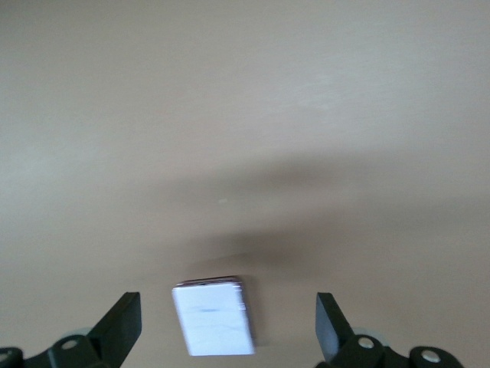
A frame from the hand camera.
the pale lilac-white phone at (213, 317) separation from fingertips (centimetres)	16.9
